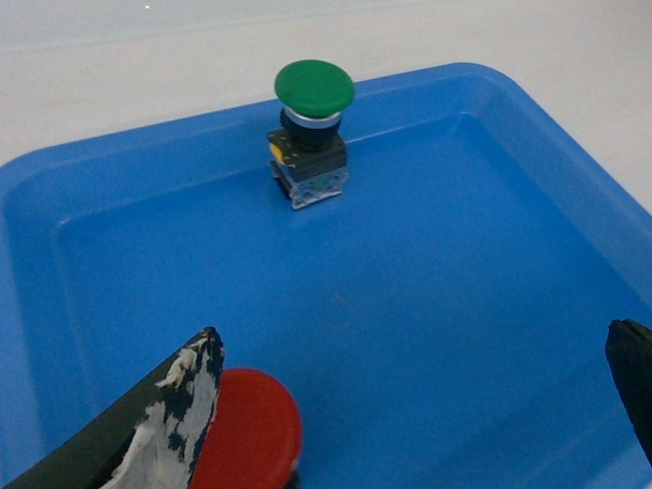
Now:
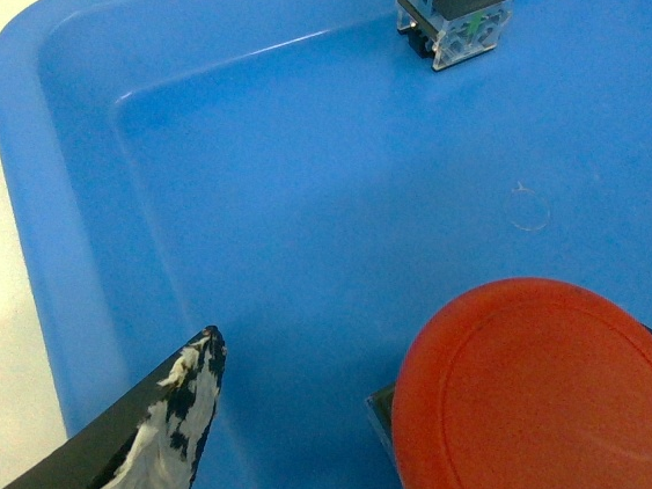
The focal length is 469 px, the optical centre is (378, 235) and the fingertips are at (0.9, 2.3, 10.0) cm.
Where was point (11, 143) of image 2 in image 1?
out of view
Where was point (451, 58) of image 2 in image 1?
[305, 201]
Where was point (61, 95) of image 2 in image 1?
[17, 224]
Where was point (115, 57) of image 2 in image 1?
[60, 196]
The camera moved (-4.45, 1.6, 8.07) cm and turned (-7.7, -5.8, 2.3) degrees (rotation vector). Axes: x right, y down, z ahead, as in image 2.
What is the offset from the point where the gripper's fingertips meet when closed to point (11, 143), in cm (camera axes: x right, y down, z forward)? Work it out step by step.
Same point in image 1: out of view, so can't triangulate
Estimated depth ≈ 12.3 cm
Right of the camera ≈ -9.8 cm
Down from the camera ≈ -2.5 cm
From the fingertips = (right, down, depth) - fingertips = (-9.8, -2.5, 12.3) - (0.9, 2.3, 10.0) = (-10.7, -4.8, 2.3) cm
Is that point where the fingertips would close? no
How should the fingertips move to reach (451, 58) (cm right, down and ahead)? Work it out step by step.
Same point in image 1: (305, 201)
Lens distortion: small
Without the rotation = (305, 201) rotated by (7.7, 5.8, -2.3) degrees = (350, 139)
Parallax in x = 350 - 451 = -101 px
Pixels from centre = 350 - 378 = -28 px
Depth = (focal length · move right - pixels from centre · move ahead) / parallax = (469 · (-4.45) - (-28) · 8.07) / (-101) = (-2087.05 - (-225.96)) / (-101) = -1861.09 / (-101) = 18.4 cm
Right of the camera = (x - centre x) · depth / focal length = (451 - 378) · 18.4 / 469 = 2.9 cm
Down from the camera = (y - centre y) · depth / focal length = (58 - 235) · 18.4 / 469 = -6.9 cm
From the fingertips = (right, down, depth) - fingertips = (2.9, -6.9, 18.4) - (0.9, 2.3, 10.0) = (2.0, -9.2, 8.4) cm
Is that point where the fingertips would close? no
